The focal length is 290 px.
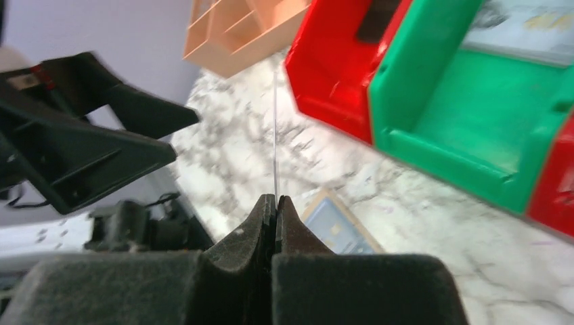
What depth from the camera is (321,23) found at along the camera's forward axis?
0.313m

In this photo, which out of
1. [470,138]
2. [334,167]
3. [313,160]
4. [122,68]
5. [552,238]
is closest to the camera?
[552,238]

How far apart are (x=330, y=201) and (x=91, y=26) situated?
0.569 metres

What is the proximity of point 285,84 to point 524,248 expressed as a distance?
0.334 metres

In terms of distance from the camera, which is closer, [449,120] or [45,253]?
[449,120]

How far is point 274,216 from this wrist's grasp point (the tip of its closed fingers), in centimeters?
3.8

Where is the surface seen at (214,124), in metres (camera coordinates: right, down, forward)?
(-0.142, -0.076, 0.560)

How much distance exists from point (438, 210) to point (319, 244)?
0.202 m

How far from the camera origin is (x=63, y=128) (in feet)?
0.611

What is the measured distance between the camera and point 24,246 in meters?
0.404

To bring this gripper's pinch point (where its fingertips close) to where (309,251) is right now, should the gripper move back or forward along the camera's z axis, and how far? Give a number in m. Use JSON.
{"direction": "back", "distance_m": 0.072}

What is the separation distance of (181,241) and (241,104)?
0.255m

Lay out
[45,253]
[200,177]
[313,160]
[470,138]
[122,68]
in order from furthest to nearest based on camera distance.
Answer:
[122,68] → [200,177] → [45,253] → [313,160] → [470,138]

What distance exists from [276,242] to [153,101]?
0.250 meters

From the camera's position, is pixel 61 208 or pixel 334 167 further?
pixel 334 167

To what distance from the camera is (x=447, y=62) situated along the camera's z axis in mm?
261

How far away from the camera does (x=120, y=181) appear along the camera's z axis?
0.693 feet

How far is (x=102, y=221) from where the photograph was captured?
429 millimetres

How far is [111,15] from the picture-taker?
56.4 cm

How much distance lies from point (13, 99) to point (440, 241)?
1.043 feet

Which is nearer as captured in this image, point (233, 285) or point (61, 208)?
point (233, 285)

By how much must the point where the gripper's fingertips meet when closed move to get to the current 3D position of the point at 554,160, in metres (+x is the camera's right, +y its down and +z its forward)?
(0.143, -0.021, 0.001)

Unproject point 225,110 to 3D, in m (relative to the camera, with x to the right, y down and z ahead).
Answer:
(-0.118, -0.100, 0.543)

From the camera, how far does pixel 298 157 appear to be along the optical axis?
38.0 centimetres

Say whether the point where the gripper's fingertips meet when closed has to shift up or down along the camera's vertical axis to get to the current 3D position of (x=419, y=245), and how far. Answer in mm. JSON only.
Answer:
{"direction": "down", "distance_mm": 52}

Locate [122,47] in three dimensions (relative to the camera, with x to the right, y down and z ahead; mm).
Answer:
(-340, -238, 596)

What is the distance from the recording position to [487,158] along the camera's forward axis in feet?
0.749
